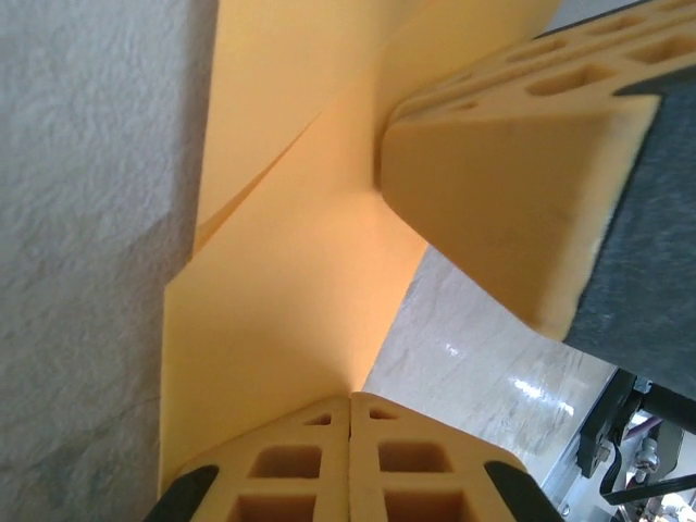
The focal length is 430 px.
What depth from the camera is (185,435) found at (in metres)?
0.07

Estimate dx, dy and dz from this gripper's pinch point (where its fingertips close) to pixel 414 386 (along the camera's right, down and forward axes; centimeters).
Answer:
(1.8, 0.0, 2.1)

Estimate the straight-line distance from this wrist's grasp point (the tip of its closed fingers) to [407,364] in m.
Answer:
0.02

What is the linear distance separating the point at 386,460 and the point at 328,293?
0.03 metres

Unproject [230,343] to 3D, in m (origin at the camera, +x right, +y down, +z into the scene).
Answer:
(-0.018, 0.013, 0.065)

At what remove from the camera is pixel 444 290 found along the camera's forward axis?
11.0cm

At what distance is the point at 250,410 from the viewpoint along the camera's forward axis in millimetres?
72

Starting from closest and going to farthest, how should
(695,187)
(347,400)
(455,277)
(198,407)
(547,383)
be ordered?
(695,187), (198,407), (347,400), (455,277), (547,383)

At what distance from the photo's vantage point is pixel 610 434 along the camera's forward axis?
0.32 m

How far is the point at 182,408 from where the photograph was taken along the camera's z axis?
0.06 metres

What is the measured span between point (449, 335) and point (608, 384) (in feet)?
0.88

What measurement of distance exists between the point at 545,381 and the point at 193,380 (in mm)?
183

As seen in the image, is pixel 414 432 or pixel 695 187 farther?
pixel 414 432

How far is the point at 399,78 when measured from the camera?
0.239 ft

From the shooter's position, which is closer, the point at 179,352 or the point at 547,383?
the point at 179,352

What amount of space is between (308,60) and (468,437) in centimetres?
6.5

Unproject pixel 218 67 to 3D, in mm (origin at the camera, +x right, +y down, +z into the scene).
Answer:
(-16, -24, 54)

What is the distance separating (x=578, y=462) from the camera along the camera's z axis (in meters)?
0.32

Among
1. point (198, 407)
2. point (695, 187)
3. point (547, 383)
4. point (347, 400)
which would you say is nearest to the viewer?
point (695, 187)

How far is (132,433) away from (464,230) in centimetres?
5.8

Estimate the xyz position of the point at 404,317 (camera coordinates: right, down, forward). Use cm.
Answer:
(1.4, 1.4, 10.1)

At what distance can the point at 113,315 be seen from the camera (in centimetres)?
5.5

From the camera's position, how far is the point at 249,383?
0.230ft

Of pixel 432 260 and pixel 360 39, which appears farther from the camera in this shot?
pixel 432 260

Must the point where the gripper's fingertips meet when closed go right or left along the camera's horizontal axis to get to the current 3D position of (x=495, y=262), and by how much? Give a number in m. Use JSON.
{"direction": "right", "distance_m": 0.021}

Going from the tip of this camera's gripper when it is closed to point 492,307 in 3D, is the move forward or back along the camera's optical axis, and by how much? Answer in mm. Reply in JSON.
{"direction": "forward", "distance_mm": 39}
